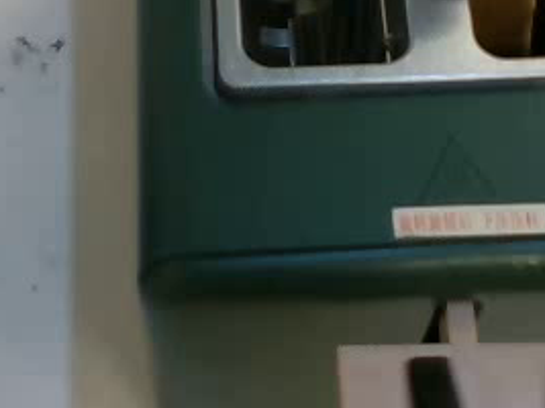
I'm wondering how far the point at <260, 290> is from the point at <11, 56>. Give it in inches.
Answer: 9.1 inches
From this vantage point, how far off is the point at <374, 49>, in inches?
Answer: 12.1 inches
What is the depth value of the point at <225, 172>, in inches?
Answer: 9.6 inches
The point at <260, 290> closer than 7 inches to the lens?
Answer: no
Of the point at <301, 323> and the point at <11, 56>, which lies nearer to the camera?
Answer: the point at <301, 323>
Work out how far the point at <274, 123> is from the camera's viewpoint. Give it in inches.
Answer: 9.8 inches
